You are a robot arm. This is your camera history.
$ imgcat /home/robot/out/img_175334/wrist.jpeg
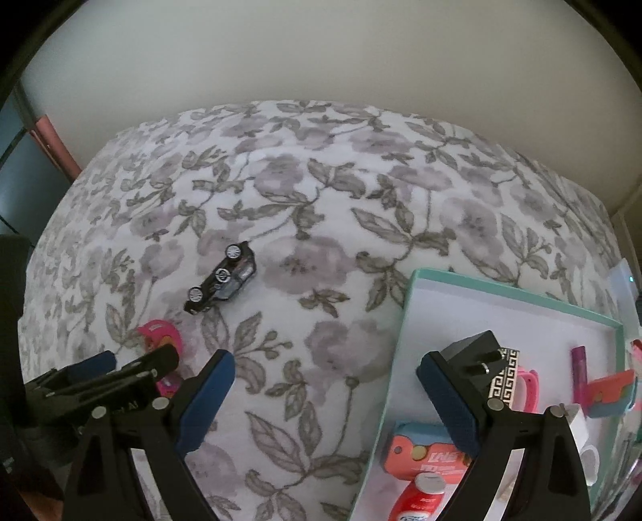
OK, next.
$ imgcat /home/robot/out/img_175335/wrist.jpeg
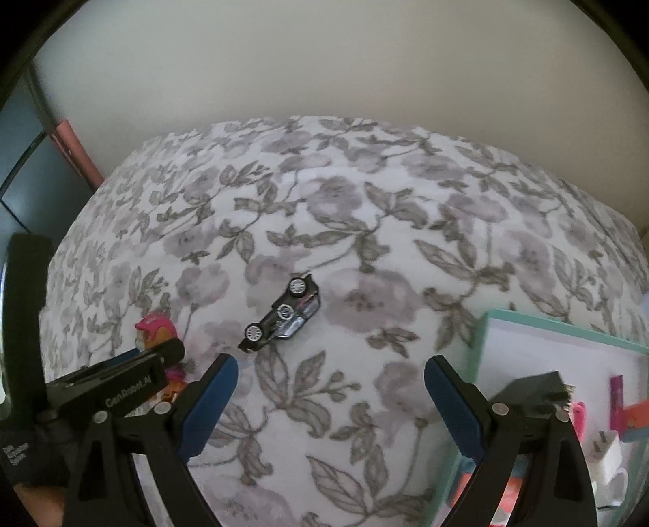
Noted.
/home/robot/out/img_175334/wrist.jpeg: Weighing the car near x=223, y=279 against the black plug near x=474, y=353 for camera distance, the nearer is the black plug.
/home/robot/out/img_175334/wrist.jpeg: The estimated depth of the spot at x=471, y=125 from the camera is 30 cm.
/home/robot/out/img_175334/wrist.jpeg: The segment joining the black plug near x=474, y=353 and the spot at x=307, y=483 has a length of 14 cm.
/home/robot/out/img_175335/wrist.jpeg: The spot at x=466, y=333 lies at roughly 17 cm from the camera.
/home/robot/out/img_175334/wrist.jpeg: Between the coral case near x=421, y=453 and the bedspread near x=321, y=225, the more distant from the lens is the bedspread.
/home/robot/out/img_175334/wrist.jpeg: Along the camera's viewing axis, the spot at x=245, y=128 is 31 cm out.
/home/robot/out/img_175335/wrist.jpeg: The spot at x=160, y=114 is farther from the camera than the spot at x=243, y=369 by 27 cm.
